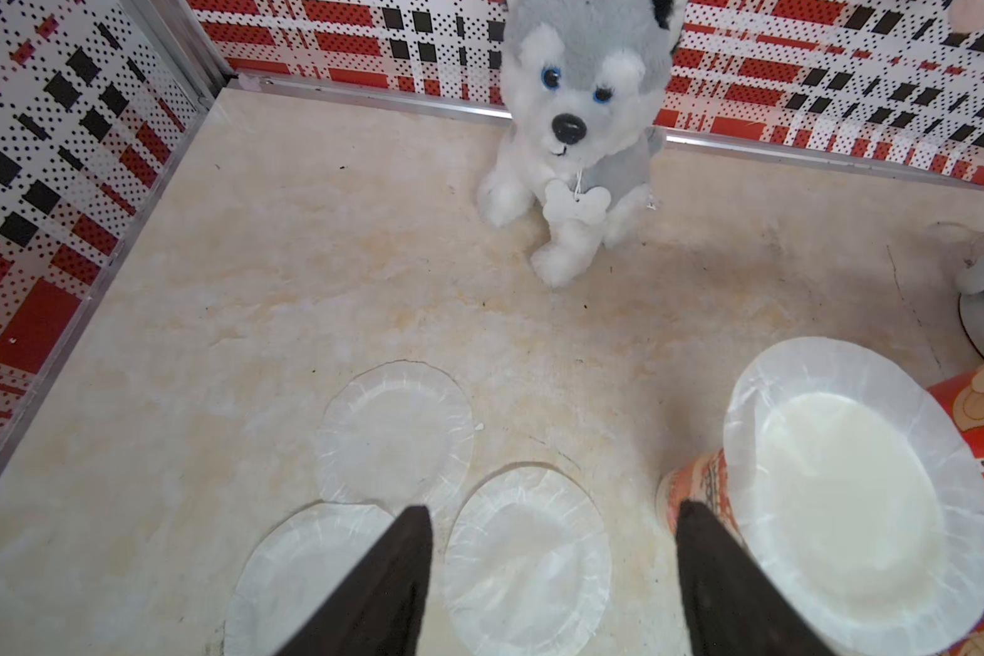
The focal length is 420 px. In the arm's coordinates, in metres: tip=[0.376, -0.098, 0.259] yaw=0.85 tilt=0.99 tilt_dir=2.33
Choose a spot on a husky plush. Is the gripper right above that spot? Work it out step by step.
Husky plush: at (594, 26)
Where the gripper would land: (509, 536)
Error right in the picture ≈ 0.029 m
Error up in the picture ≈ 0.243 m
Picture right, in the arm's axes = (cos(yaw), sin(yaw)) = (cos(0.85), sin(0.85)) = (0.660, 0.751)
Picture up, in the arm's axes = (-sin(yaw), cos(yaw)) = (-0.751, 0.660)
Move = error right * picture right + error up * picture up = 0.029 * (0.660, 0.751) + 0.243 * (-0.751, 0.660) = (-0.163, 0.182) m
New position = tip + move = (0.376, -0.098) + (-0.163, 0.182) = (0.213, 0.084) m
Distance to move = sqrt((-0.163)^2 + 0.182^2) = 0.244 m
Lined up (within 0.02 m)? 0.244 >= 0.02, so no
